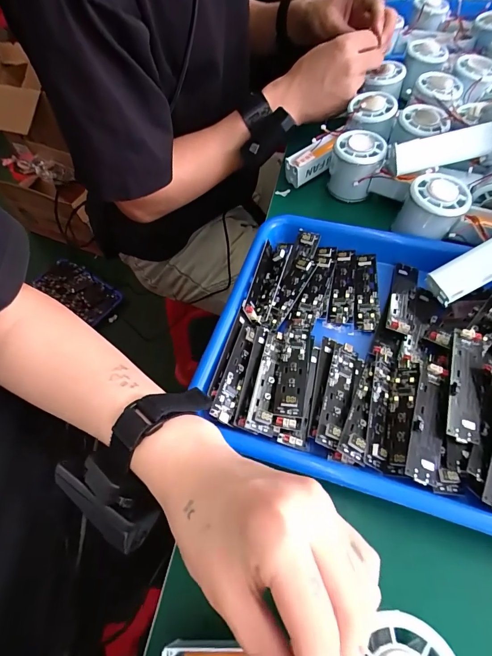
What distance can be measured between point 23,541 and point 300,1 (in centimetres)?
74.4

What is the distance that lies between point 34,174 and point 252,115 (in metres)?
1.140

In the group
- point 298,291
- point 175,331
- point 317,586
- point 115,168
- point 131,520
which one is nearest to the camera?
point 317,586

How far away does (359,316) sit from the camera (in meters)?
0.341

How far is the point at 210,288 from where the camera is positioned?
62.8 centimetres

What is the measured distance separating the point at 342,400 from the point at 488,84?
490 millimetres

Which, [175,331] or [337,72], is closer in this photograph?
[337,72]

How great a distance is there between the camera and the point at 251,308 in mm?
331

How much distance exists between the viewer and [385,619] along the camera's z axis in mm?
181

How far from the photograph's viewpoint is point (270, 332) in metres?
0.326

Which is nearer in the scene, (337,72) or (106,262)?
(337,72)

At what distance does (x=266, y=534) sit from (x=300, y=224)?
309mm

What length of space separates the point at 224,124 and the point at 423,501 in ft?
1.510

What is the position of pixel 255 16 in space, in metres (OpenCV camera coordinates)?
(0.015, -0.527, 0.606)

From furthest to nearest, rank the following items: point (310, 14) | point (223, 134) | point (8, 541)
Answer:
point (310, 14)
point (223, 134)
point (8, 541)

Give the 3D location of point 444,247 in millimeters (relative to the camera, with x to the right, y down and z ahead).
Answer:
(197, -79, 355)

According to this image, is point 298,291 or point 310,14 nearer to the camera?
point 298,291

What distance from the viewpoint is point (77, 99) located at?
35.2 cm

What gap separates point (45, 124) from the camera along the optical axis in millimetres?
1284

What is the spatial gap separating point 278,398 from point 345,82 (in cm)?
40.1

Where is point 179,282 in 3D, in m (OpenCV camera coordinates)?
(-0.122, -0.084, 0.660)

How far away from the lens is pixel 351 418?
0.275 meters

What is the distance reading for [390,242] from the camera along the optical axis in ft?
1.190
